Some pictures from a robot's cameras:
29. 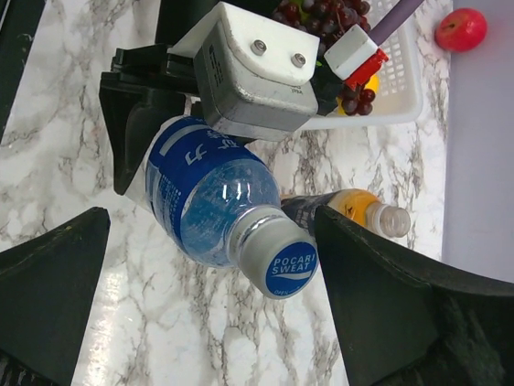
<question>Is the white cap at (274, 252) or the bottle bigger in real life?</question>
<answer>the bottle</answer>
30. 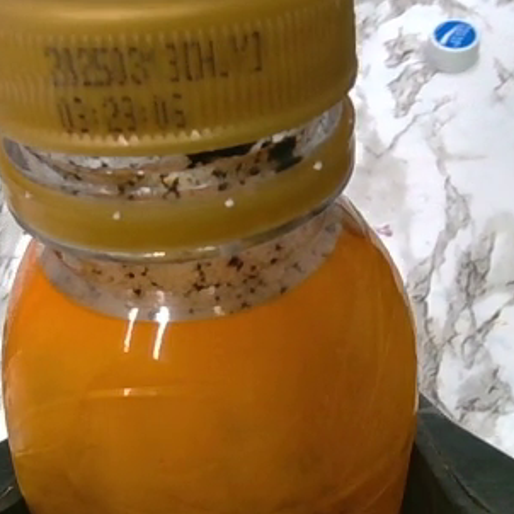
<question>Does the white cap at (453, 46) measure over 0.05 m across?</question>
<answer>no</answer>
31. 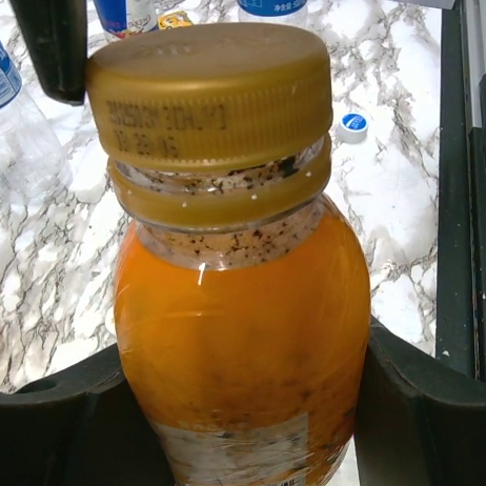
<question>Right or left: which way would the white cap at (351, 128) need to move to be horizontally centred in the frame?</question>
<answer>left</answer>
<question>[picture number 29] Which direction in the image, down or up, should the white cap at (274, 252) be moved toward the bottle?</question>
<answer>up</answer>
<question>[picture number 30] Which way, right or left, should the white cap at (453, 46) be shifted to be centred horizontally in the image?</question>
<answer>left</answer>
